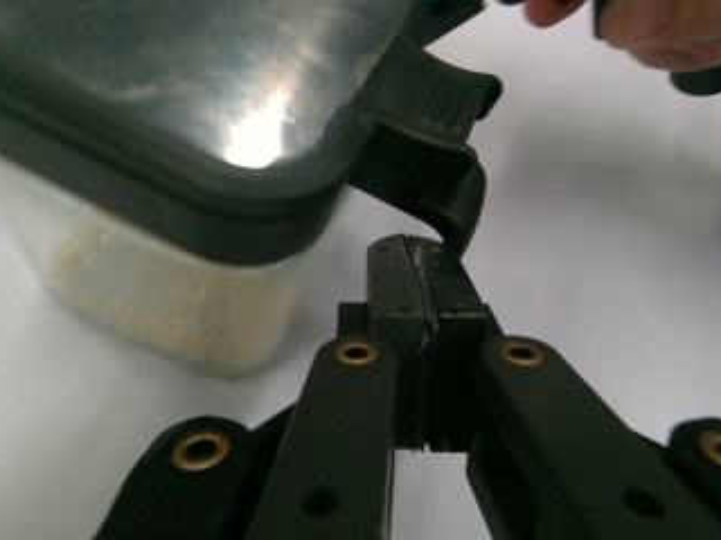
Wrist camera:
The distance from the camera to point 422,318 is 8 centimetres.
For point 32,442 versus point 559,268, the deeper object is point 559,268.
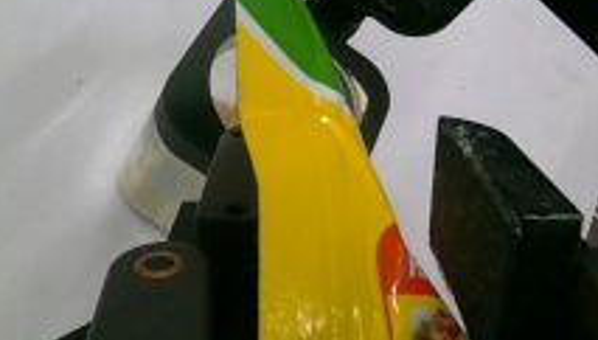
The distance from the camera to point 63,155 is 25 centimetres.
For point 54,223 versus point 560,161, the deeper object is point 560,161.
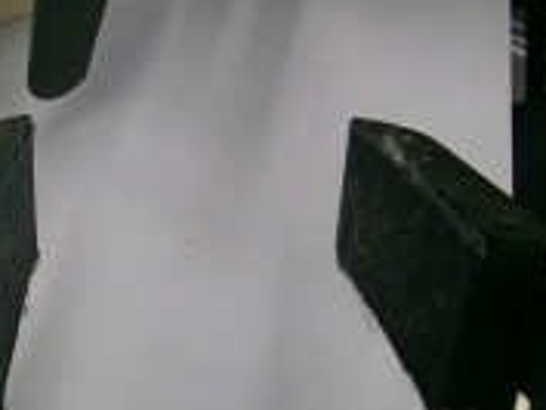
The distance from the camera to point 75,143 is 17 centimetres.
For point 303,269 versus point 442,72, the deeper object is point 442,72.
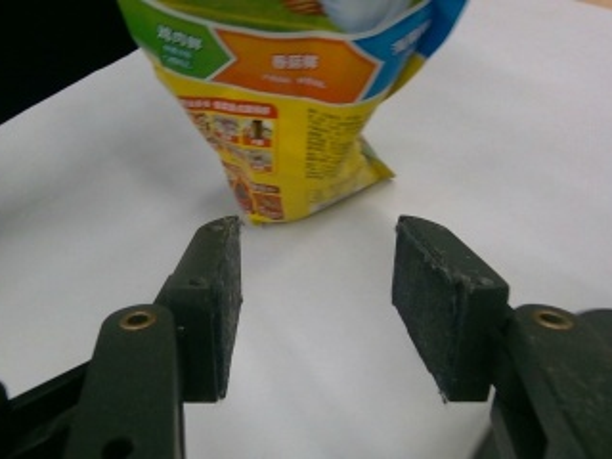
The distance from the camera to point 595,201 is 23 centimetres.
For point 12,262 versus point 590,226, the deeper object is point 12,262.
